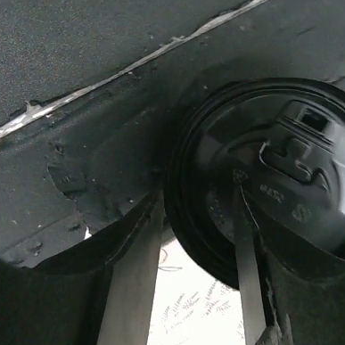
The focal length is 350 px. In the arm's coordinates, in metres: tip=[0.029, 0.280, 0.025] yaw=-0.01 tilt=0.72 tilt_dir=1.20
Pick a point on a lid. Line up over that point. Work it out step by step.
Lid: at (299, 175)
Where the gripper would land: (197, 197)
Offset right in the image ≈ 0.041 m
Offset up in the image ≈ 0.009 m
Image right, in the arm's axes = (cos(yaw), sin(yaw)) = (cos(-0.01), sin(-0.01)) = (1.000, -0.010)
Image up, in the arm's axes = (-sin(yaw), cos(yaw)) = (0.010, 1.000)
Move = offset right × image right + offset up × image up = 0.041 × (1.000, -0.010) + 0.009 × (0.010, 1.000) = (0.041, 0.009) m
Target = tip + move = (0.029, 0.280) + (0.041, 0.009) = (0.070, 0.289) m
Length of the move = √(0.041² + 0.009²) = 0.042 m
Lined up already (within 0.02 m)? 0.042 ≥ 0.02, so no
